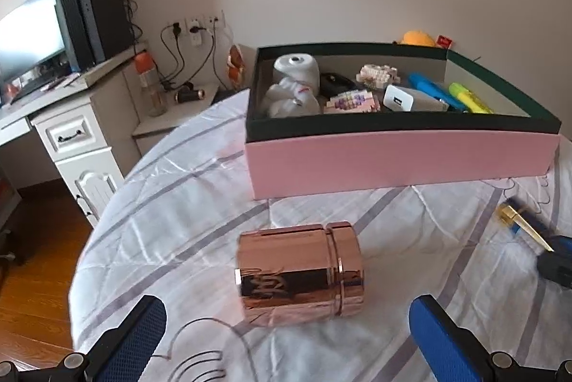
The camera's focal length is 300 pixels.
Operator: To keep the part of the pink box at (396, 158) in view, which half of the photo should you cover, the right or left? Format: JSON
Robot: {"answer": "left"}
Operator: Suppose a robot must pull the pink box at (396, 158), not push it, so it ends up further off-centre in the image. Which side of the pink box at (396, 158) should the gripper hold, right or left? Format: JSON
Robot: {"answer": "right"}
